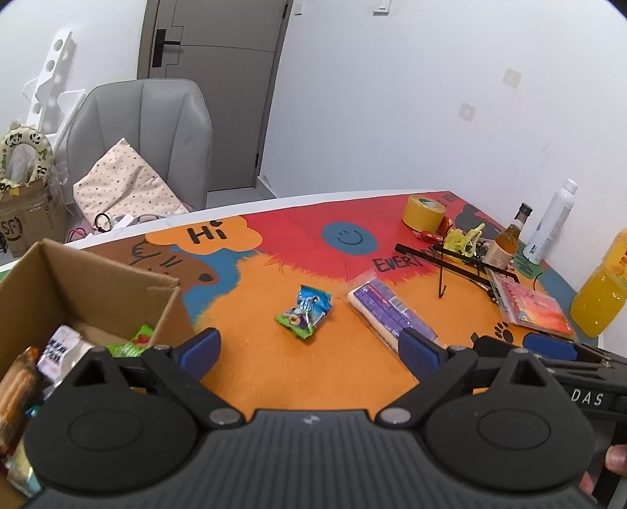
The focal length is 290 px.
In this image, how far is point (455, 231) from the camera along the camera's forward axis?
0.480m

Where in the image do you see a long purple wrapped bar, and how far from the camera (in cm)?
[392, 313], 31.1 cm

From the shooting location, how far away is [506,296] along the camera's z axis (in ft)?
1.315

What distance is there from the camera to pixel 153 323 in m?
0.208

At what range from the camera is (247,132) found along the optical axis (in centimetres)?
181.4

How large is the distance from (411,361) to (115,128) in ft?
3.171

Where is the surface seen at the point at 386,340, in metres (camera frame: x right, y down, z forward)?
(0.083, 0.085, 0.303)

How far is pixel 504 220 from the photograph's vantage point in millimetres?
730

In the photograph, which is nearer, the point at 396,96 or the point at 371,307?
the point at 371,307

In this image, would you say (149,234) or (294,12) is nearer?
(149,234)

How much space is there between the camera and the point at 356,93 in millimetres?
1119

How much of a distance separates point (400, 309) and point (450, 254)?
0.229 metres

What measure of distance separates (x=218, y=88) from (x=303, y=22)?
2.163 feet

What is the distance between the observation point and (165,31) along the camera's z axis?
108.0cm

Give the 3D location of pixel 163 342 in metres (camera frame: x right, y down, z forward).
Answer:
(-0.090, 0.049, 0.160)

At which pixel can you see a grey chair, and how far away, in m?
[141, 129], 0.742 m

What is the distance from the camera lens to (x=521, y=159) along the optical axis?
638 millimetres

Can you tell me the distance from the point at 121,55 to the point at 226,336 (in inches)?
67.23

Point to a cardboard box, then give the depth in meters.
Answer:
[98, 286], 0.199 meters

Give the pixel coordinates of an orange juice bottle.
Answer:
[604, 290]

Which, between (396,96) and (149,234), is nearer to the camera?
(149,234)
